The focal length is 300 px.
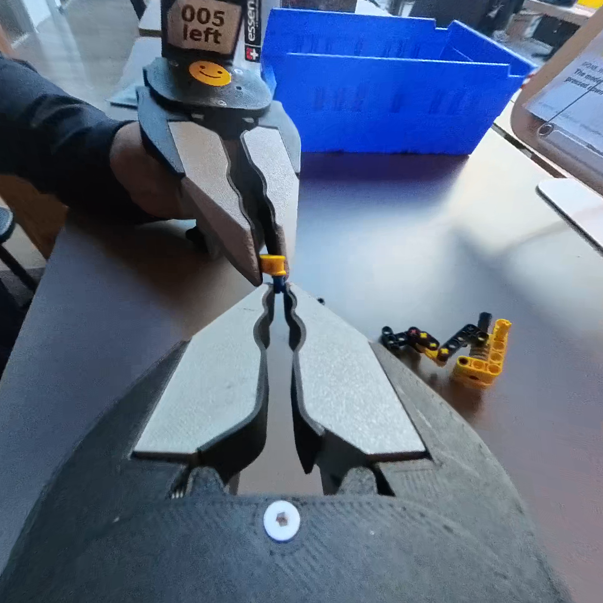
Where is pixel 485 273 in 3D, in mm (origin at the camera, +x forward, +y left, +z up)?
(293, -168, 25)

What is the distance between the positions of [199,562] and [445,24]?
6.106ft

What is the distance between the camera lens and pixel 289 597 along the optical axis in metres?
0.04

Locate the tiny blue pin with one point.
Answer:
(279, 285)

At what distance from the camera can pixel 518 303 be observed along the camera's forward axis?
273 mm

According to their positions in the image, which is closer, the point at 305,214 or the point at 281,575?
the point at 281,575

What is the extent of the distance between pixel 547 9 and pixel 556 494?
2379 mm

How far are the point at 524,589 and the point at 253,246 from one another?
0.13 metres

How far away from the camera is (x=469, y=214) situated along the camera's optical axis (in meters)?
0.35

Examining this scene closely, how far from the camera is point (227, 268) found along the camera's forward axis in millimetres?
259

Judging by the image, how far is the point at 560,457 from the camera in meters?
0.19

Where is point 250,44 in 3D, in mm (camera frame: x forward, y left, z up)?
(525, 90, 435)

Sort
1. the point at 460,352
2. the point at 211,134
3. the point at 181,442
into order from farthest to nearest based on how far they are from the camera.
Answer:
the point at 460,352
the point at 211,134
the point at 181,442

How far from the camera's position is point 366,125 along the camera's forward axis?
386mm

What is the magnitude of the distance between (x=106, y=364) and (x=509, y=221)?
41.1cm

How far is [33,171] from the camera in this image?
0.26 m

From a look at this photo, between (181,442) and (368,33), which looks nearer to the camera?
(181,442)

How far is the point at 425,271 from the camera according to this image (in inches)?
11.25
